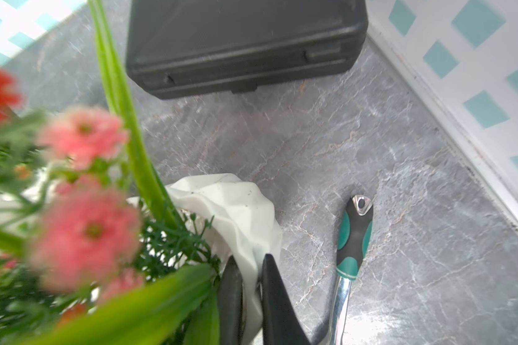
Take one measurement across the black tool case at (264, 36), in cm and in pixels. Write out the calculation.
True size ≈ 22.4 cm
Opposite edges: (128, 36), (365, 36)
Size in the image = 365 - 128 = 237 px
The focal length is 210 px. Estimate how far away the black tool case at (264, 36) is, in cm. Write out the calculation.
Distance = focal length * true size / size in the image = 210 * 22.4 / 237 = 19.8 cm
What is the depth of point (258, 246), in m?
0.092
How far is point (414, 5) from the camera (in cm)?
20.7
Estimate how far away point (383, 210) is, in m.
0.188
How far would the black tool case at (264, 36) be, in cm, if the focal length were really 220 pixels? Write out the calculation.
Distance = focal length * true size / size in the image = 220 * 22.4 / 237 = 20.8 cm
